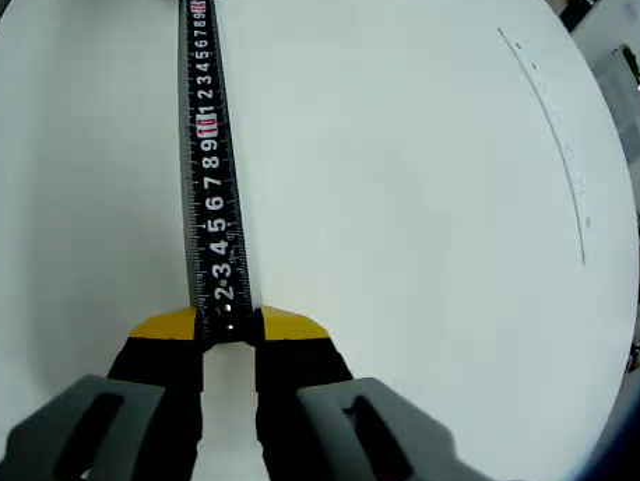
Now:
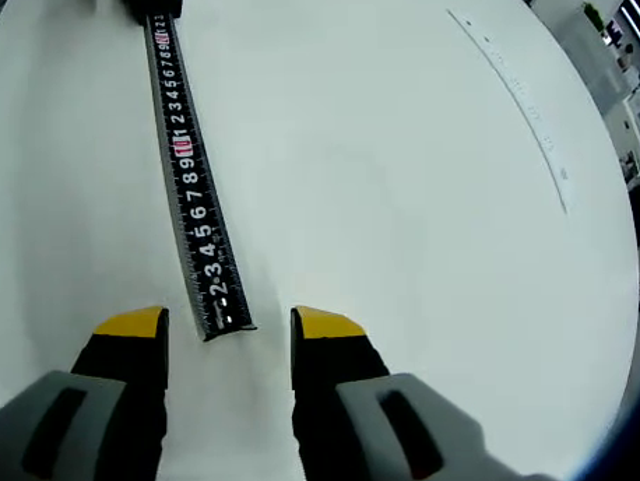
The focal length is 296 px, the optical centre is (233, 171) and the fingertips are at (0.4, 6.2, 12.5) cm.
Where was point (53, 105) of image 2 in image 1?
[71, 73]
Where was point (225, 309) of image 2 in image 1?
[228, 316]
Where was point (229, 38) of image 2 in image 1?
[271, 20]
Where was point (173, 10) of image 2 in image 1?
out of view
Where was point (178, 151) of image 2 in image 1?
[200, 131]
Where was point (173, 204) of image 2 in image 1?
[187, 193]
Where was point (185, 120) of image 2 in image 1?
[213, 96]
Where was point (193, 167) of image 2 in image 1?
[216, 149]
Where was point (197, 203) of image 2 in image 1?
[215, 192]
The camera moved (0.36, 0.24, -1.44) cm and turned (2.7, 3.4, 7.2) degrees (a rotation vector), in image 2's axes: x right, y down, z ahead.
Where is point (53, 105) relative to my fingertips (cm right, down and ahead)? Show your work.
In image 1: (71, 73)
Lens distortion: too large to triangulate
Depth ~ 18.9 cm
Right of the camera ~ -13.5 cm
Down from the camera ~ -4.9 cm
Offset = (right, down, depth) - fingertips = (-13.5, -4.9, 18.9) - (0.4, 6.2, 12.5) = (-13.9, -11.1, 6.4) cm
Between the fingers? no
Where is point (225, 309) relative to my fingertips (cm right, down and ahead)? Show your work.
In image 1: (228, 316)
Lens distortion: large, but it has little effect on this depth
With the camera's turn undone = (228, 316) rotated by (-2.7, -3.4, -7.2) degrees = (230, 334)
Shift in y = 334 - 309 = 25 px
Pixels from centre = 334 - 171 = 163 px
Depth = (focal length * move down - pixels from centre * move ahead) / shift = (296 * 0.24 - 163 * (-1.44)) / 25 = (71.04 - (-234.72)) / 25 = 305.76 / 25 = 12.2 cm
Right of the camera ~ -0.4 cm
Down from the camera ~ 6.2 cm
Offset = (right, down, depth) - fingertips = (-0.4, 6.2, 12.2) - (0.4, 6.2, 12.5) = (-0.8, 0.0, -0.3) cm
Between the fingers? yes
